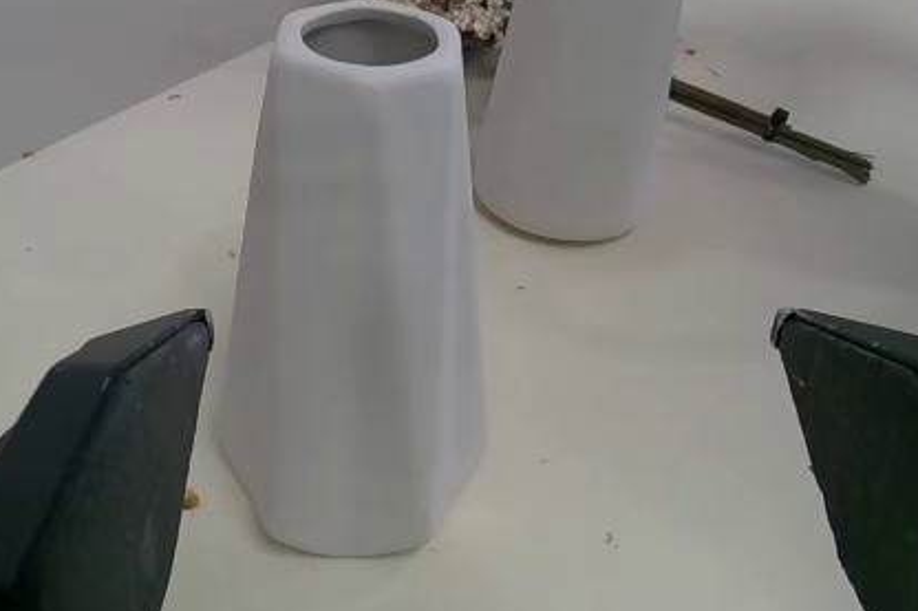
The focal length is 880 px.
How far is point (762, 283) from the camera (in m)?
0.360
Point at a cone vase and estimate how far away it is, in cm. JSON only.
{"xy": [363, 285], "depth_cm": 19.5}
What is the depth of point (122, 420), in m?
0.075
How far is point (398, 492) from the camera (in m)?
0.232
